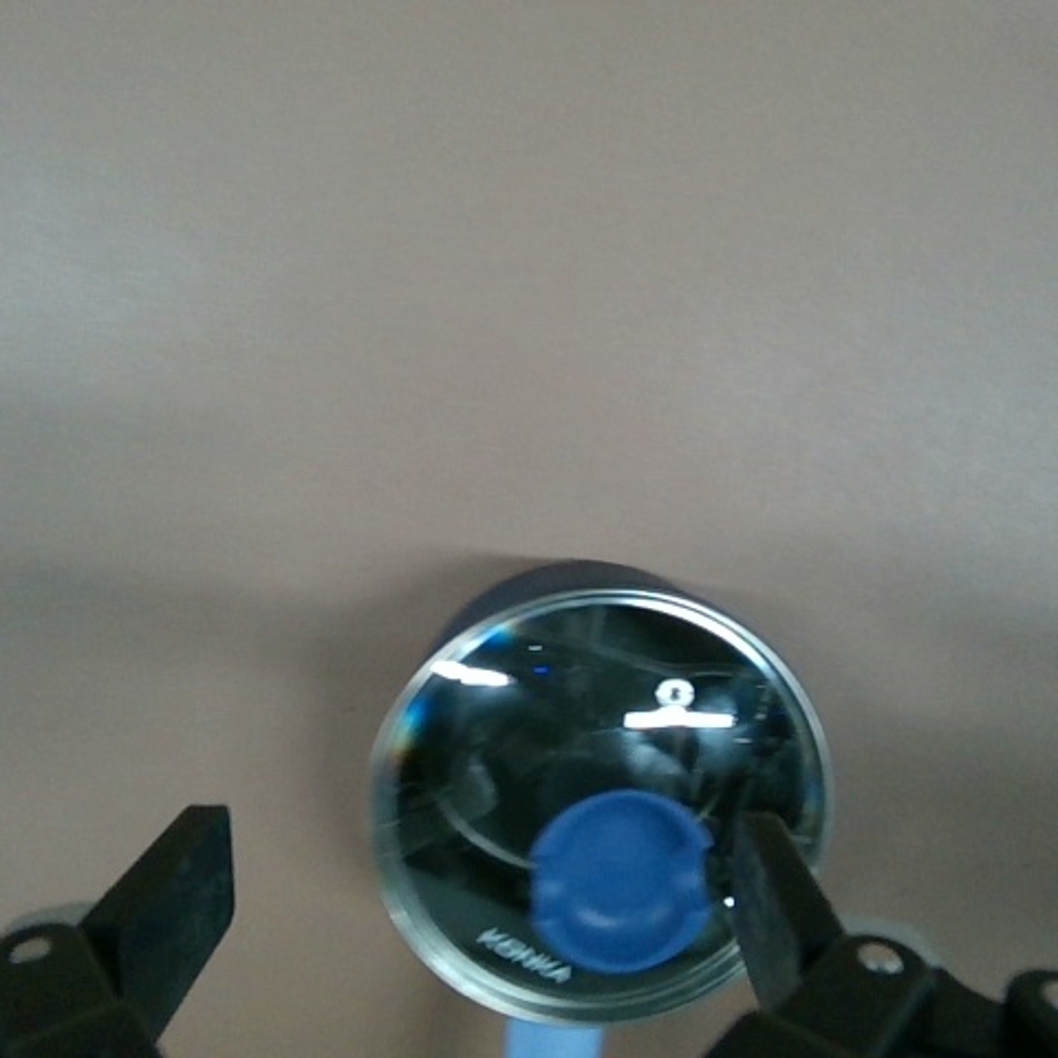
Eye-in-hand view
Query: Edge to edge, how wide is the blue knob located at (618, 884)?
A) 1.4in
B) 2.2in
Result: B) 2.2in
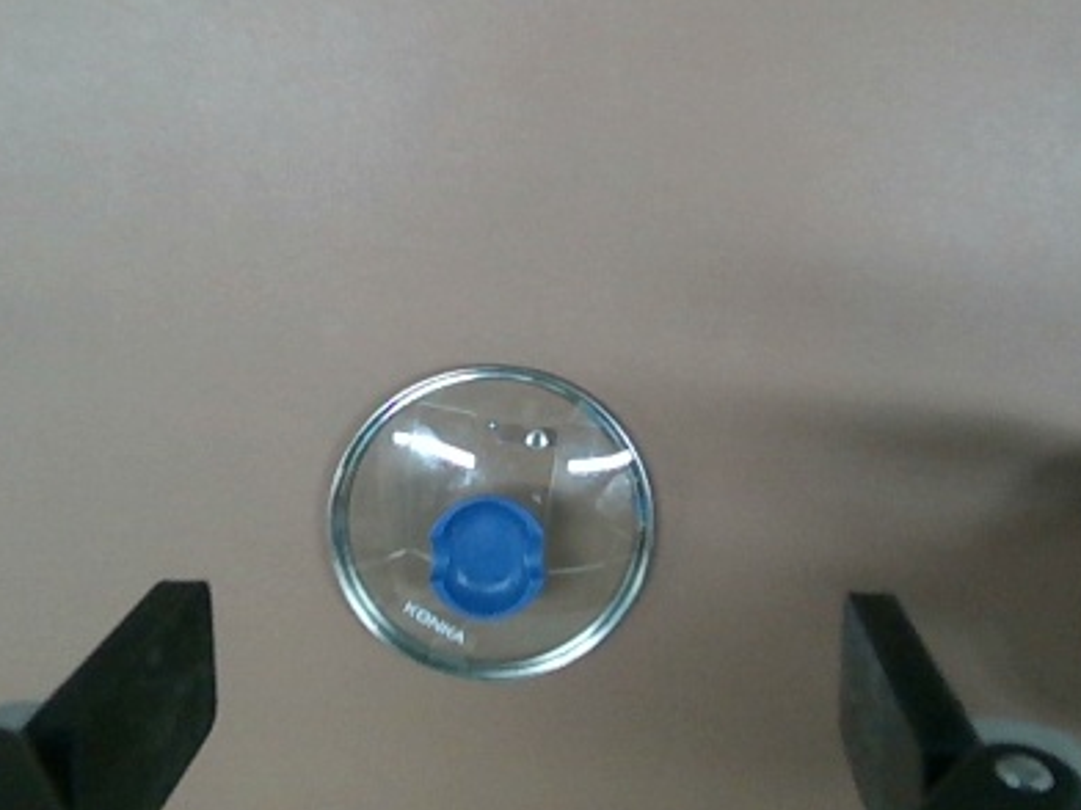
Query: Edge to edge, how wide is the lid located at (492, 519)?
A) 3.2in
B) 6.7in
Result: B) 6.7in
